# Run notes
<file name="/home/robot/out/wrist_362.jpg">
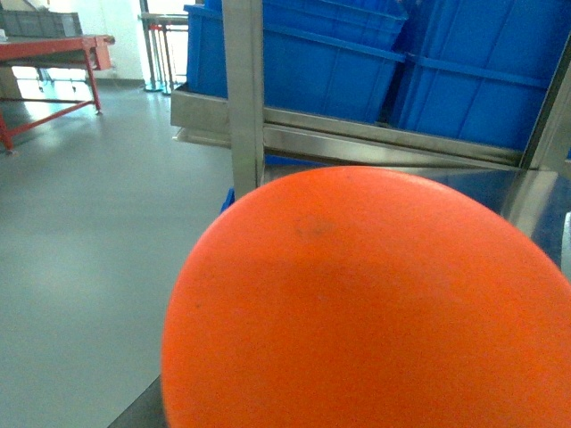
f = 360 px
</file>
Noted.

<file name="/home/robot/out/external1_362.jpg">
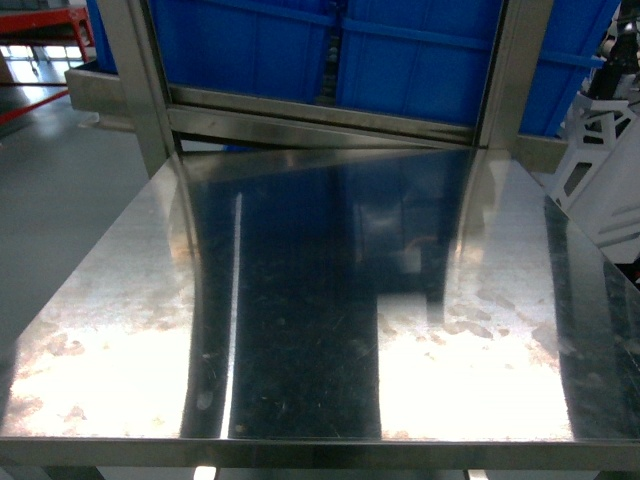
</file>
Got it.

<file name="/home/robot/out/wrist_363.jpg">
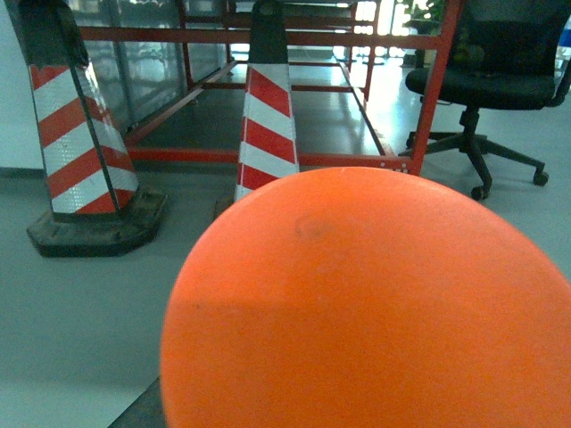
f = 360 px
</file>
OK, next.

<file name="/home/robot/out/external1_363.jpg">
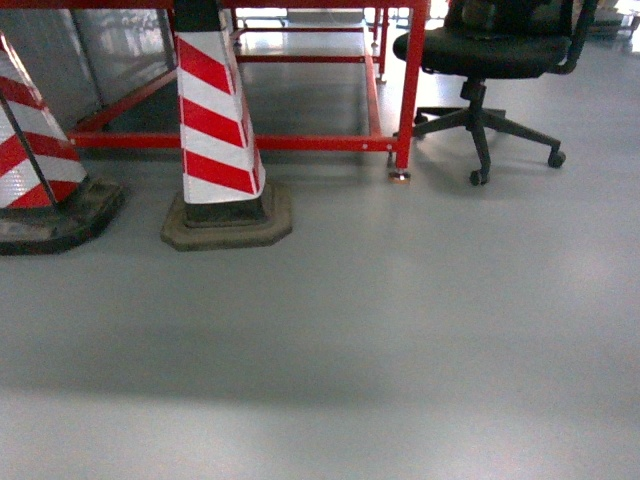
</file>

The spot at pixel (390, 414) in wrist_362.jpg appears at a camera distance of 2.2 inches.
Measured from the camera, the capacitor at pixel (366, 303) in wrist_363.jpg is 2.7 inches away.
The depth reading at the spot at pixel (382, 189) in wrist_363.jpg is 3.5 inches.
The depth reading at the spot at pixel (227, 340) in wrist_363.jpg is 2.7 inches.
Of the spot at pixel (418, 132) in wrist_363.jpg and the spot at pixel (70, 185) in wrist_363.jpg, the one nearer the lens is the spot at pixel (70, 185) in wrist_363.jpg.
